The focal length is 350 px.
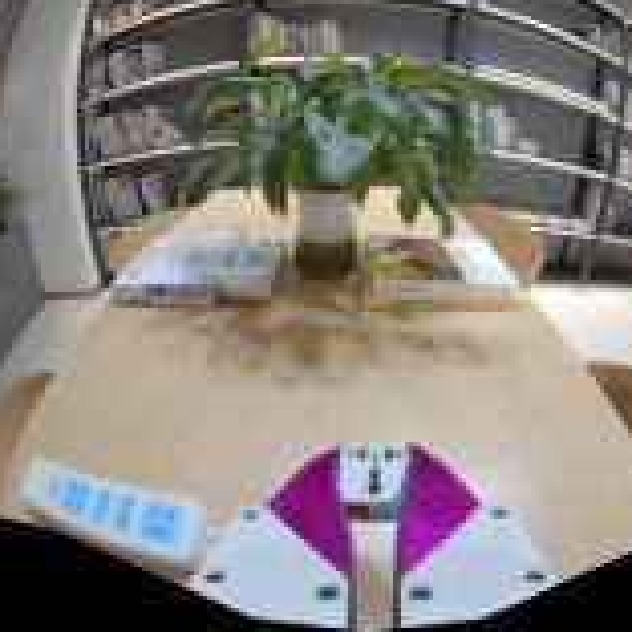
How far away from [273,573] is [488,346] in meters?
0.386

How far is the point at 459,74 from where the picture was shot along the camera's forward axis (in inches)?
13.31

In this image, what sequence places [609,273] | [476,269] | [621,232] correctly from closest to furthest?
[476,269]
[621,232]
[609,273]

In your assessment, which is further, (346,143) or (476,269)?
(476,269)

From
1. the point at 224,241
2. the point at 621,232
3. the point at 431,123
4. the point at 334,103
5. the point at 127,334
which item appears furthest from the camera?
the point at 621,232

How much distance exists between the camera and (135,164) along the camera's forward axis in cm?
190.1

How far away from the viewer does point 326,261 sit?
51.6cm

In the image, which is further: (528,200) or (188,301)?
(528,200)

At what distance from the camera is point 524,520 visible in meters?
0.207

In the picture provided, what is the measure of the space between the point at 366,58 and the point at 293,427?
1677 millimetres

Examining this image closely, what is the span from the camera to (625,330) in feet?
4.922

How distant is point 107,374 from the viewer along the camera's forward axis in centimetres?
36.5

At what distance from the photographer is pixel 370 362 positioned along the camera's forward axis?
0.377 metres

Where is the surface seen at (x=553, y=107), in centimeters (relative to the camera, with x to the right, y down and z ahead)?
(141.2, -131.7, 153.6)

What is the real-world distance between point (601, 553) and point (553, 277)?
7.672ft

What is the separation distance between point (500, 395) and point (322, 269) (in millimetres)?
308

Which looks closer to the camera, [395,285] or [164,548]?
[164,548]

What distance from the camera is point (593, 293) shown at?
184.5 cm

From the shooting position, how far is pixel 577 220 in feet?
5.678

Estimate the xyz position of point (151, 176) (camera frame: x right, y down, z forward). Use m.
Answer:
(-1.005, -0.810, 1.827)

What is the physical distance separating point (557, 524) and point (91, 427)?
442 mm

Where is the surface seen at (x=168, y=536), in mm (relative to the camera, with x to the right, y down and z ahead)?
(-107, 148, 189)

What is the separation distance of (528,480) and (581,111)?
2.458 metres
